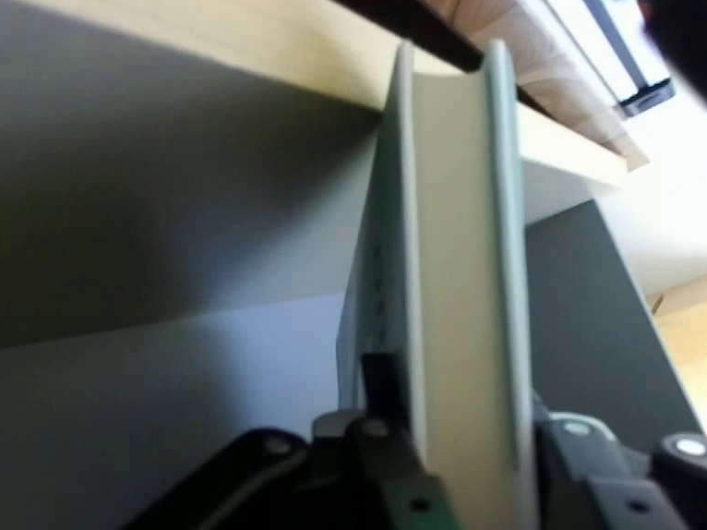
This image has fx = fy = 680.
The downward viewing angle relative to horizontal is 27 degrees.
